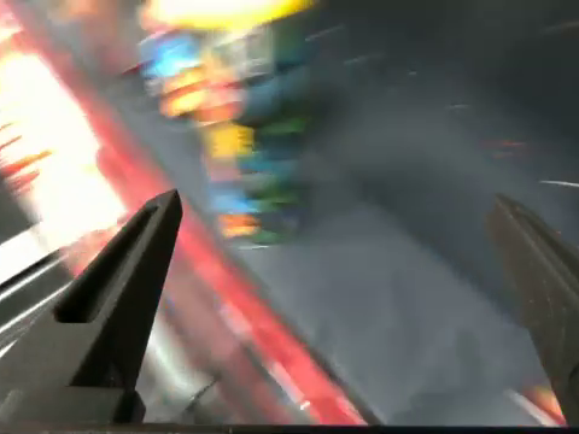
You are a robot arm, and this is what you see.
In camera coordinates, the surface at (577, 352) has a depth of 3.0 inches.
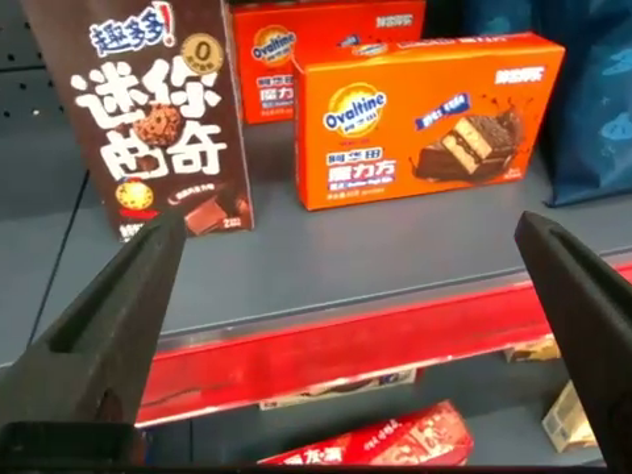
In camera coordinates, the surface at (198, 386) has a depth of 9.1 inches.
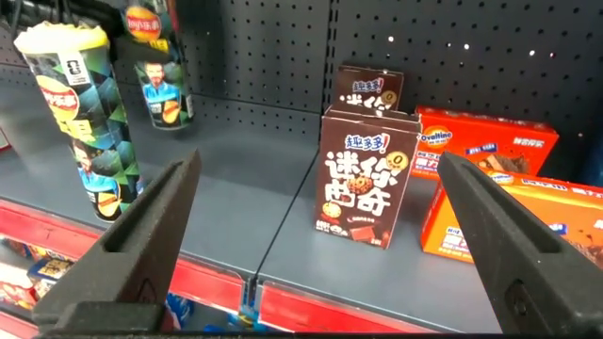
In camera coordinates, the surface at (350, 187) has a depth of 12.5 inches.
